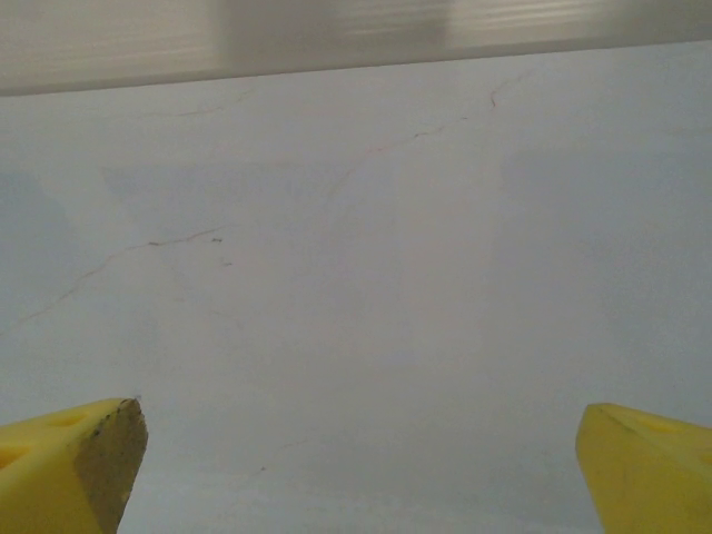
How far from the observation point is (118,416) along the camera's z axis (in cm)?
8.5

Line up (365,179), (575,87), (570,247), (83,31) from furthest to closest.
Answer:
(83,31) > (575,87) > (365,179) > (570,247)

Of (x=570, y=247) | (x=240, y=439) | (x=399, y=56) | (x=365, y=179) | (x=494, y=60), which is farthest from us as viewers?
(x=399, y=56)

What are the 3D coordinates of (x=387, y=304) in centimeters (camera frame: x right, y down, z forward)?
(1.6, 1.8, 21.0)

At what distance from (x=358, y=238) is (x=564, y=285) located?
106 mm

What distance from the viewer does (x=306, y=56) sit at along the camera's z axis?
43.1 centimetres

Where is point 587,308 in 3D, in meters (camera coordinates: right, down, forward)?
(0.103, 0.018, 0.191)

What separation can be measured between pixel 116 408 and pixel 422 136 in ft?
0.869

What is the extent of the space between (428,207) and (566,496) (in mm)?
157

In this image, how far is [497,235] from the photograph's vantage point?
9.02 inches

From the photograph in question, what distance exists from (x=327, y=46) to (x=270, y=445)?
377 millimetres

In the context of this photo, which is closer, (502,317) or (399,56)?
(502,317)

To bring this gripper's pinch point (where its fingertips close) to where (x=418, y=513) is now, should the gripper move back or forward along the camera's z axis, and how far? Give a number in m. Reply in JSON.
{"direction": "forward", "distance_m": 0.054}

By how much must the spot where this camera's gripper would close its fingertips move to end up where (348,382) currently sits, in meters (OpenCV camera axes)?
(-0.004, 0.015, 0.091)

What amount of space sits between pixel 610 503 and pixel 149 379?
0.611ft

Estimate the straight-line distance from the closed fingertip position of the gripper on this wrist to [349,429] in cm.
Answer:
8.3

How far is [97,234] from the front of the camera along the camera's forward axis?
11.18 inches

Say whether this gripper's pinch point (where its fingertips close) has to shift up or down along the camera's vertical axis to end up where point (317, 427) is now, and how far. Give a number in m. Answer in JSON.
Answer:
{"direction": "down", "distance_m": 0.031}

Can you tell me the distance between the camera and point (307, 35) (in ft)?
1.370

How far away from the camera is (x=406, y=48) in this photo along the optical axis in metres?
0.409

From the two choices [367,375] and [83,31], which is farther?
[83,31]

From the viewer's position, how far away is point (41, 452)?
0.222 feet

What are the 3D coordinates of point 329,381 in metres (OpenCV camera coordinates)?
(-0.010, 0.049, 0.187)

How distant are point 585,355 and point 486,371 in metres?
0.040

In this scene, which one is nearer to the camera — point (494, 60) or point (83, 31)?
point (494, 60)

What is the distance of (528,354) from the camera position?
0.595 feet

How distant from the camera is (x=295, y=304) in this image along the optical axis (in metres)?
0.219
